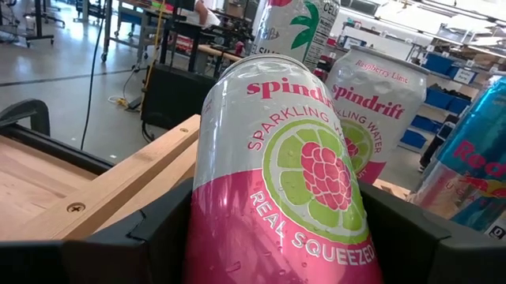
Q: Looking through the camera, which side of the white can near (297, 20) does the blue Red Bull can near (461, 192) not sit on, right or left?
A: left
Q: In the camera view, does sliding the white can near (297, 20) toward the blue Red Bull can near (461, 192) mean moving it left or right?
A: right
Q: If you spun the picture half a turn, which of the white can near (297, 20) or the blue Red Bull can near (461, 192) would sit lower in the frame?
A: the white can
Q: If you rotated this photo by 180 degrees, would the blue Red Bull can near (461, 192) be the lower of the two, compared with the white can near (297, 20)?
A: no
